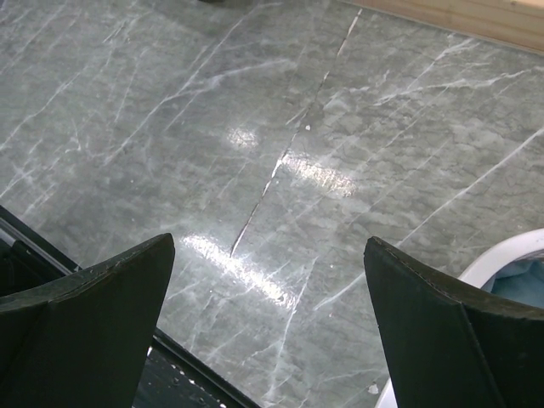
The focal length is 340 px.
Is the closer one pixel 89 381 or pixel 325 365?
pixel 89 381

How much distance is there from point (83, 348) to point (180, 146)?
1.013ft

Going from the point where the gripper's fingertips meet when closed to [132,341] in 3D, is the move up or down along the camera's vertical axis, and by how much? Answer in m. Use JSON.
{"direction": "down", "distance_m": 0.027}

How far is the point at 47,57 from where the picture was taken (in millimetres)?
448

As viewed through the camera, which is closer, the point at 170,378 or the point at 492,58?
the point at 492,58

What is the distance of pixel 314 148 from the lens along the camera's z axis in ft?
1.072

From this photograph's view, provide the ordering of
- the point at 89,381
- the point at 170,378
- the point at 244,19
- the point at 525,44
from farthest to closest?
the point at 244,19
the point at 170,378
the point at 525,44
the point at 89,381

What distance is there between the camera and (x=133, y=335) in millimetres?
110

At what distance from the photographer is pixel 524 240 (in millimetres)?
193

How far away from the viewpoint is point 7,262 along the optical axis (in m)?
0.398

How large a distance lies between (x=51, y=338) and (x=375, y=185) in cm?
27.6

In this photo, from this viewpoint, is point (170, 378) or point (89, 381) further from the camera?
point (170, 378)

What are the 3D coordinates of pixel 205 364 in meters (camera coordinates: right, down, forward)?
(-0.073, 0.160, 0.329)

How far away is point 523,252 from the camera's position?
192 mm

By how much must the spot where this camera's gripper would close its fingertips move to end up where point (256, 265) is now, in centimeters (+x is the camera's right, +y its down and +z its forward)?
(-1.7, 4.3, 17.8)

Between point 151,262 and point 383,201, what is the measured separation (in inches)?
9.00

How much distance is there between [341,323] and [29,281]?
1.208 ft

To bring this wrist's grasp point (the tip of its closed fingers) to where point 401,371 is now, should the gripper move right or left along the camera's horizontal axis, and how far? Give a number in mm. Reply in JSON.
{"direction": "right", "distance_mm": 44}

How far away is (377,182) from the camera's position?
1.004ft

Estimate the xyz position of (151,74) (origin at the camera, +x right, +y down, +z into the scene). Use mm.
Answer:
(-151, -152, 394)

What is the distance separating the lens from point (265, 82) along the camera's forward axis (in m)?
0.352

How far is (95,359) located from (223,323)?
252 mm

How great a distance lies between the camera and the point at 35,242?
41.0cm

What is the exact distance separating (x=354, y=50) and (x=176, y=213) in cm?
24.9

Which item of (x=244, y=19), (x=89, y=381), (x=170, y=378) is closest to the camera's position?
(x=89, y=381)

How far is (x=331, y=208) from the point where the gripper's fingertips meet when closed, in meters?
0.174

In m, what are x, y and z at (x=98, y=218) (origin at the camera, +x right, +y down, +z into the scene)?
(-0.211, 0.019, 0.387)
